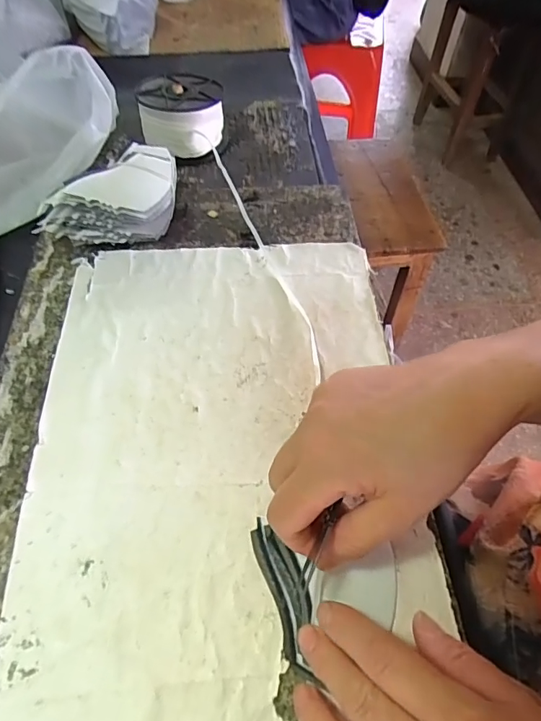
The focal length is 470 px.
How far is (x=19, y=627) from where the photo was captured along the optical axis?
0.26 m

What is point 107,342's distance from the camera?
0.37 meters

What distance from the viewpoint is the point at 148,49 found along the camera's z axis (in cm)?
71.7

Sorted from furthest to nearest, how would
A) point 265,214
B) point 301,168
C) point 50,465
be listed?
1. point 301,168
2. point 265,214
3. point 50,465

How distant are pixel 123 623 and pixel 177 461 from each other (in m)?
0.10

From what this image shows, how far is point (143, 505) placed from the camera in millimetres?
299

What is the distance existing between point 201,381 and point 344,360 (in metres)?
0.11

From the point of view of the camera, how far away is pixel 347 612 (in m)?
0.24

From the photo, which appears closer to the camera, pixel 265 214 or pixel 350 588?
pixel 350 588

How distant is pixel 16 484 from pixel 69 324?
0.432 feet

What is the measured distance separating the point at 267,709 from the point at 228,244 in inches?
13.78

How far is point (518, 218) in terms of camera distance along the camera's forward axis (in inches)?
65.96

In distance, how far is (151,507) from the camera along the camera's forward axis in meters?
0.30

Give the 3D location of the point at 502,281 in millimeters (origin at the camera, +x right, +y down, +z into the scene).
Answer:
(728, -248, 1489)

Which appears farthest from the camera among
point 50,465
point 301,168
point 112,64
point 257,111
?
point 112,64

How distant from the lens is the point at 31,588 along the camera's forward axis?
26.8 cm

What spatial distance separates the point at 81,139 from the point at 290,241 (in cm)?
22.3

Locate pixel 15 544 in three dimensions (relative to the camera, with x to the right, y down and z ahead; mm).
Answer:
(-152, 110, 282)

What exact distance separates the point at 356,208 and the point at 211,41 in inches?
14.18

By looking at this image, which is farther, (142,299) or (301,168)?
(301,168)

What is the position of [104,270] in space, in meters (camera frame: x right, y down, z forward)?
(-0.146, -0.079, 0.416)

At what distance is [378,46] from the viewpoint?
136.1 centimetres
